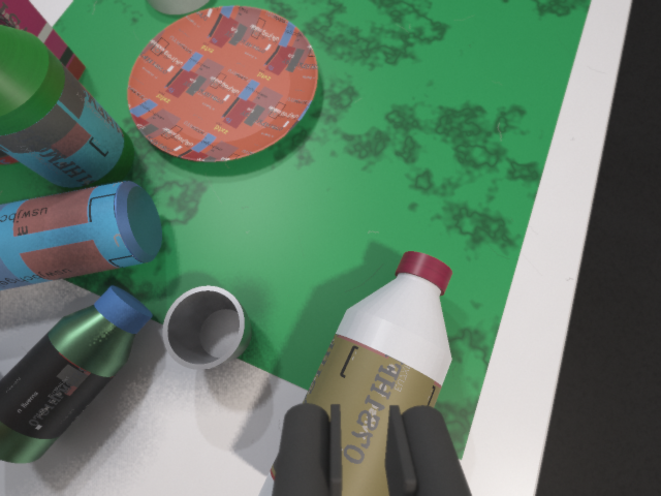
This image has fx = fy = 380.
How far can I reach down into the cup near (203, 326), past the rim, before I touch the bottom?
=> approx. 3.6 centimetres
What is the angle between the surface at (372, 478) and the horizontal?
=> approx. 24°
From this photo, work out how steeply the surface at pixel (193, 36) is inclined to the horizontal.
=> approx. 22°
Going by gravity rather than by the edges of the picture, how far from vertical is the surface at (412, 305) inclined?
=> approx. 59°
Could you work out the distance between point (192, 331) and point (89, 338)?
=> approx. 5.4 centimetres
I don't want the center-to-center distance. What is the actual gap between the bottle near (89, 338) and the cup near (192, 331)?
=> approx. 2.0 centimetres
